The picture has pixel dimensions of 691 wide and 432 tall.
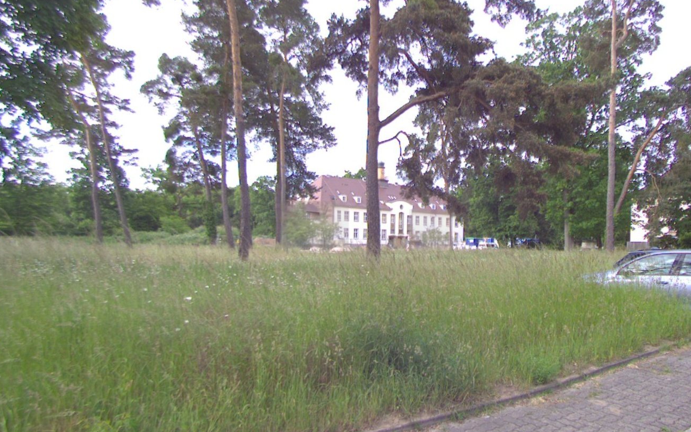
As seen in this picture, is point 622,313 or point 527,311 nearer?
point 527,311

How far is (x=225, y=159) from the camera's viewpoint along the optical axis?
53.6 meters

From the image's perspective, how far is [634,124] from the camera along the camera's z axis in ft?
188

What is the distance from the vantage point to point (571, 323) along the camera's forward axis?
20.6 ft

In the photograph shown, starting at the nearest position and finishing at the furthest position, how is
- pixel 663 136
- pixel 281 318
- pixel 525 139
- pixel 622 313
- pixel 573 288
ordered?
pixel 281 318
pixel 573 288
pixel 622 313
pixel 525 139
pixel 663 136

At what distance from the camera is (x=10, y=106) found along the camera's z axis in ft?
50.9

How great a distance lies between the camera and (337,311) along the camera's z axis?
5.03 metres

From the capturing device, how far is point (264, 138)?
1936 inches

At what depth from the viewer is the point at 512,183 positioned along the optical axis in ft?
50.0

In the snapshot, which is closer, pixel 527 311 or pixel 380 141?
pixel 527 311

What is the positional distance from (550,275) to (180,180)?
55.5 m

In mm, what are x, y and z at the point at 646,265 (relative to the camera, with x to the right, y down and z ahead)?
(5154, 805, 8630)

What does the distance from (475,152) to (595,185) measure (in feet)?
158

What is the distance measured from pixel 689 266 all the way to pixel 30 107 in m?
16.6

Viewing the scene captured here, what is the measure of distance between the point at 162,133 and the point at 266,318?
52378 millimetres

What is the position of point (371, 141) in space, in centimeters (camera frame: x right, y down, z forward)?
(82, -221, 1650)

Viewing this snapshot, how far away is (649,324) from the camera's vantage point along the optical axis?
7085 mm

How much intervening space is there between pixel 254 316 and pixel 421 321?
1.64 m

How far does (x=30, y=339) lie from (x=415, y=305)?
3.30m

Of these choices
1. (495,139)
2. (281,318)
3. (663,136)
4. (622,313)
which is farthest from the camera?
(663,136)

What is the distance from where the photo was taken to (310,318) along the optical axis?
15.3 ft

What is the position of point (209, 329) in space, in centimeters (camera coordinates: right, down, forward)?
(-130, 105, 514)
